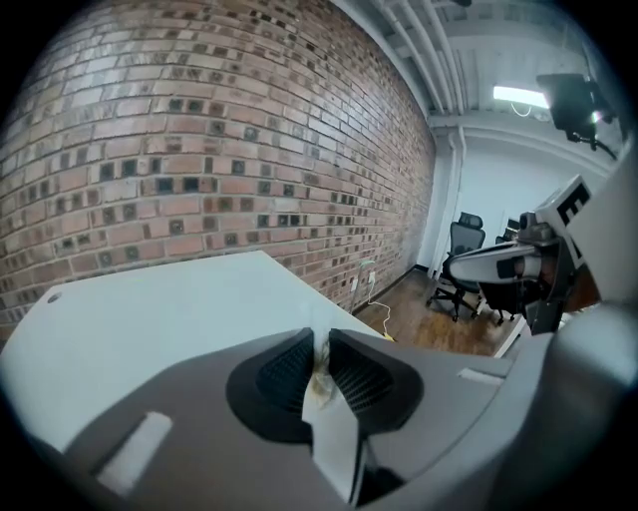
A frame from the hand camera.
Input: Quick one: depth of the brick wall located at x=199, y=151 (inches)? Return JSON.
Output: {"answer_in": 12.3}
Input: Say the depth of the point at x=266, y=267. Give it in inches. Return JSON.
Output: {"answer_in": 16.3}
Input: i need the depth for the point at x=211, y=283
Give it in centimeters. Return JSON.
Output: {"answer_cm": 30.4}
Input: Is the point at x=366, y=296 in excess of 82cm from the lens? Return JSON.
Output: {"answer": true}
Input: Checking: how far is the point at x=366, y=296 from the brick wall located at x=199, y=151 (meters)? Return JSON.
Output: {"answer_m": 1.507}
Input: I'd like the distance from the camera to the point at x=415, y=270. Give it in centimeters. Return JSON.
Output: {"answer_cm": 252.4}
